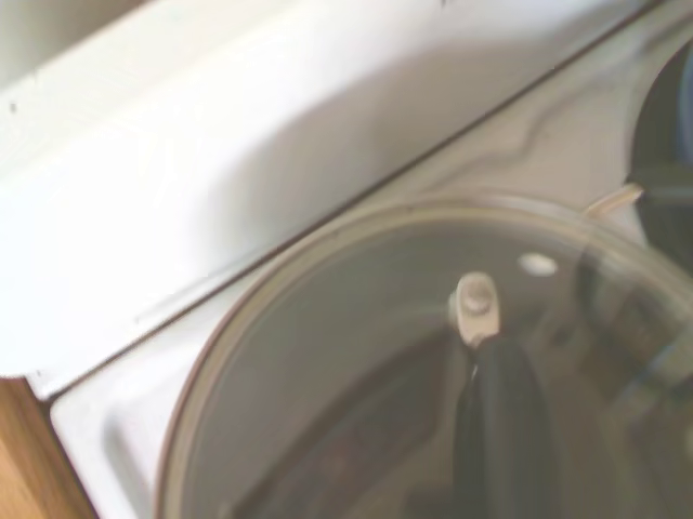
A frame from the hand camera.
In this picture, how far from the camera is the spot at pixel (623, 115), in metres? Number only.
0.33
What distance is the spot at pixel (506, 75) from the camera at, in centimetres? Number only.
32
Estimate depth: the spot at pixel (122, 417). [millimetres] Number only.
299
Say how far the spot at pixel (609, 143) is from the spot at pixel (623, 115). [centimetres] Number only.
2
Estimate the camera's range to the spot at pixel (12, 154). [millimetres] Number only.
221
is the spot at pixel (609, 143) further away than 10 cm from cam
Yes.
